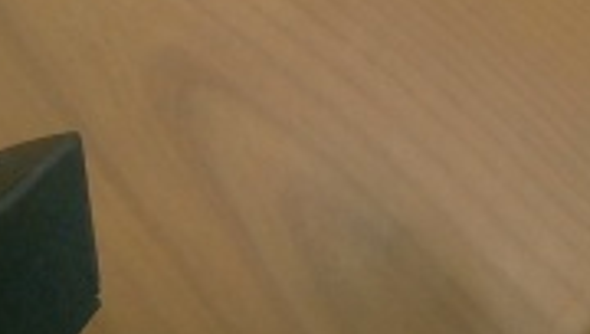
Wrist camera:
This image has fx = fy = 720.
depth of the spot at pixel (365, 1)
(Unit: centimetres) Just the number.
16.2
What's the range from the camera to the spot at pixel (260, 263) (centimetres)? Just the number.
14.9
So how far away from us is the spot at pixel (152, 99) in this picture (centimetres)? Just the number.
15.5
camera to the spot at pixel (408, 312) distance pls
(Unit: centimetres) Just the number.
14.8
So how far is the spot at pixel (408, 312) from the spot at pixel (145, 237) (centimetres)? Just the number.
5.5
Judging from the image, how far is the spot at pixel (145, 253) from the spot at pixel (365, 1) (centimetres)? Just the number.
7.3
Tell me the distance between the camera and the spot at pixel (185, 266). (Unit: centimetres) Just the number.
14.8
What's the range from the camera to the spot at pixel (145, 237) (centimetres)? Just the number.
14.9
